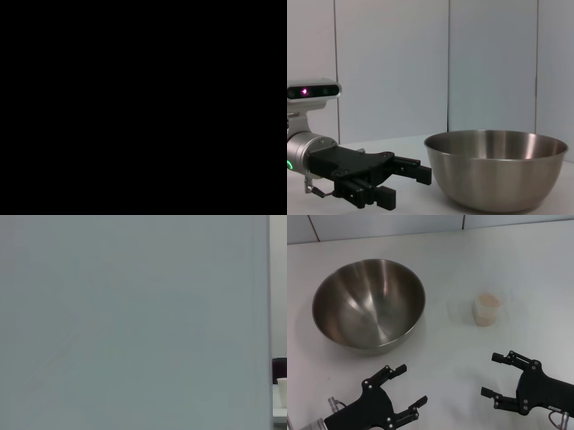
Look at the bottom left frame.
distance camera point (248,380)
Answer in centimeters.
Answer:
76.4cm, roughly.
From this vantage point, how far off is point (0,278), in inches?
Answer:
34.0in from the camera.
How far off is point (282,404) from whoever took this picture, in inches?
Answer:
The camera is 68.1in from point (282,404).
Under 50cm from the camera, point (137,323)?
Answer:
no
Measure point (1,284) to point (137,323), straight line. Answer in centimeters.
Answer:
It's about 20.7cm.
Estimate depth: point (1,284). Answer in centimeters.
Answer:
It's about 86.4cm away.
